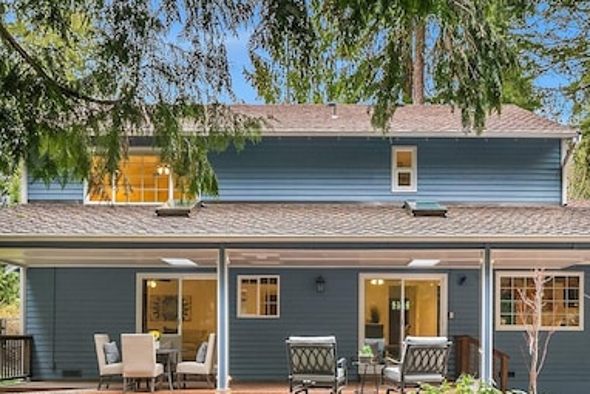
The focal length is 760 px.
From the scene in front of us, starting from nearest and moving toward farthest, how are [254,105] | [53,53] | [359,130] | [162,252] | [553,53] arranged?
[53,53], [162,252], [359,130], [254,105], [553,53]

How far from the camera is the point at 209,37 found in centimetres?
576

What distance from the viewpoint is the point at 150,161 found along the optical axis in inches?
570

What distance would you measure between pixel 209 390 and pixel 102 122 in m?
6.57

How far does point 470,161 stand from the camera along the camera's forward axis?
46.4ft

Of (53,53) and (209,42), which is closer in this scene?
(209,42)

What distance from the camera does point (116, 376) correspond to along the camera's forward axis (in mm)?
13375

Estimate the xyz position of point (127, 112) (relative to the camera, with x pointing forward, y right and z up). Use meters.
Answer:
(6.44, -1.38, 0.70)

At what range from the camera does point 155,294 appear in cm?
1472

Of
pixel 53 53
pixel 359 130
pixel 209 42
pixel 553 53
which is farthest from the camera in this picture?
pixel 553 53

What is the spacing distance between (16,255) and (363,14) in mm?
9567

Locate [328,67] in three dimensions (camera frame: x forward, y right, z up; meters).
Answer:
(5.65, 0.25, 0.95)

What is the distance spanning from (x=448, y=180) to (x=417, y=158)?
2.31 ft

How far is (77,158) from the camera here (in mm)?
6737

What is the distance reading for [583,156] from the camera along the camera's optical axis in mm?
24609

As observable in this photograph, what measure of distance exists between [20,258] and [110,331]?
7.26ft

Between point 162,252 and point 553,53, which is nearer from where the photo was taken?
point 162,252

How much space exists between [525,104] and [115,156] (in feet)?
56.1

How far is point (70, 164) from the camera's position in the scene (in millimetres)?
6778

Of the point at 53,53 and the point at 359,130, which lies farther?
the point at 359,130

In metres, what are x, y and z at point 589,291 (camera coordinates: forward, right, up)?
(13.54, 5.36, -1.71)

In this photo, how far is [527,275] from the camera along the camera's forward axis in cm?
1369

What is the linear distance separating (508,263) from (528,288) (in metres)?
0.91
